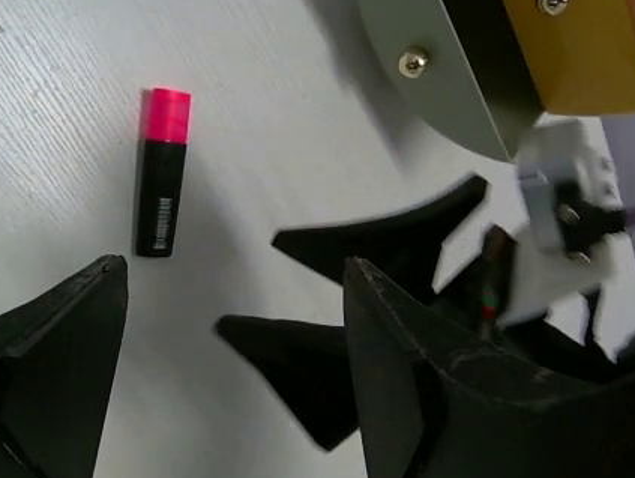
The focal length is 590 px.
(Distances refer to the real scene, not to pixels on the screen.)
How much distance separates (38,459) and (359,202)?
1.387 feet

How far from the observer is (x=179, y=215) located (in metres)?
0.38

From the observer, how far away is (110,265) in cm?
13.4

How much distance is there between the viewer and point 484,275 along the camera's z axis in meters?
0.26

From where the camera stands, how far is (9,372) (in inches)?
3.04

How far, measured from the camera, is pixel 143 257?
37.0 cm

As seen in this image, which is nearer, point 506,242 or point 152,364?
point 506,242

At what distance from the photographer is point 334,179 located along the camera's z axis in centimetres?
47.6

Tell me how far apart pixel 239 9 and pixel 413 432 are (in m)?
0.37

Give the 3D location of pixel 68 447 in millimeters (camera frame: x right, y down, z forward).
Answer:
(-44, 37, 103)

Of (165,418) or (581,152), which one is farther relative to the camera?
(165,418)

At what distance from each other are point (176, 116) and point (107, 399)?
0.26 m

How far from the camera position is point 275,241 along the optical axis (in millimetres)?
355

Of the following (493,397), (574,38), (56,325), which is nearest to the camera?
(493,397)

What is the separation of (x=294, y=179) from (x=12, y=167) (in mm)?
206

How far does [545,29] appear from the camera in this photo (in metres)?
0.42

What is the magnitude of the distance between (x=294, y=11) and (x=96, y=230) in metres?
0.22

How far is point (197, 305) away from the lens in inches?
15.83

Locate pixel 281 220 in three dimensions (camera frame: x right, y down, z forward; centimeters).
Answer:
(-2.8, -1.4, 44.4)

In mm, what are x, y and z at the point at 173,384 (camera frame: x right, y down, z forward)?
(-98, 98, 397)

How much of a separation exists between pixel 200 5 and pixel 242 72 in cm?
5.4

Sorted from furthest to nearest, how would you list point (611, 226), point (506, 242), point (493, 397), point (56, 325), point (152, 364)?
point (152, 364) → point (506, 242) → point (611, 226) → point (56, 325) → point (493, 397)

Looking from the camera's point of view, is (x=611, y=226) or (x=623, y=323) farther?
(x=623, y=323)
